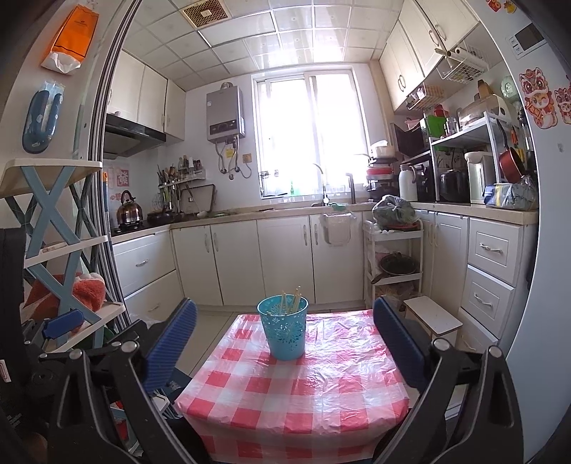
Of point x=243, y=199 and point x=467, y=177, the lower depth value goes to point x=467, y=177.
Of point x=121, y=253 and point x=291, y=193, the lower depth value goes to point x=121, y=253.
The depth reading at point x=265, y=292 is 1.64 m.
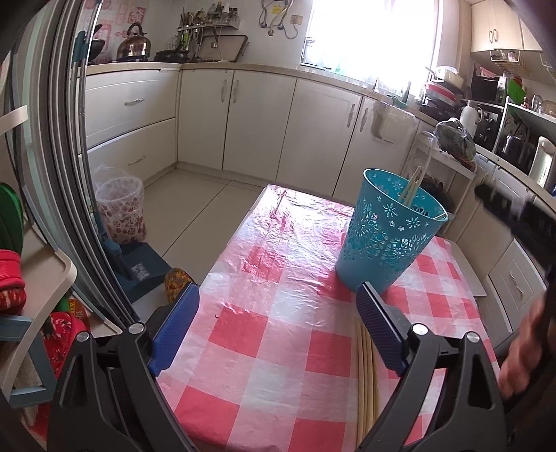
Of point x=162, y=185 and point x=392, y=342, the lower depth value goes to point x=392, y=342.
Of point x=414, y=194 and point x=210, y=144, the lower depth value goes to point x=414, y=194.
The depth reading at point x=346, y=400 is 0.16 m.
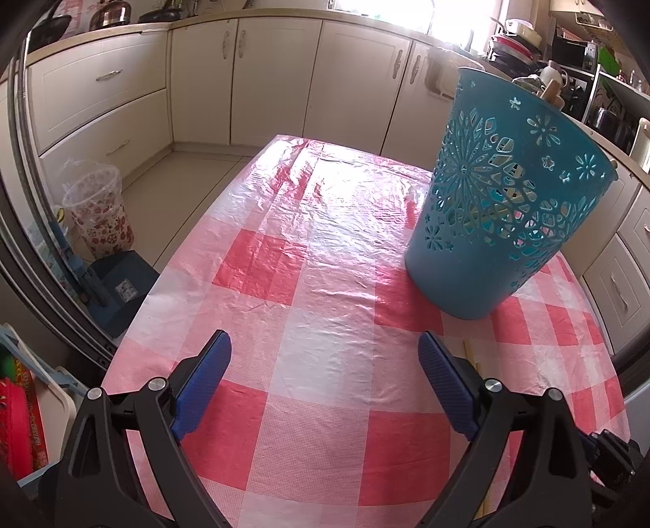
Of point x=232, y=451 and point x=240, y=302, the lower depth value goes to point x=232, y=451.
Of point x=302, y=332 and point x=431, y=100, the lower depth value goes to point x=302, y=332.
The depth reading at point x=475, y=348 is 0.16 m.
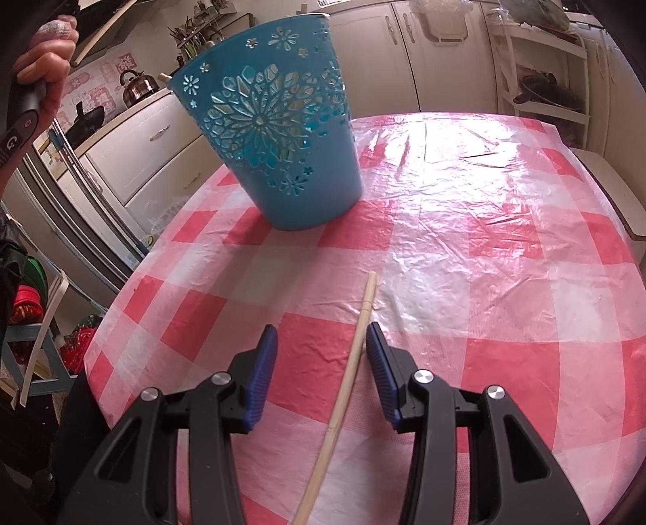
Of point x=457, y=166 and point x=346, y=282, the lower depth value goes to point x=346, y=282.
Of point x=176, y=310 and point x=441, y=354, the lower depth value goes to point x=441, y=354.
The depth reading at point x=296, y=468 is 0.09 m.
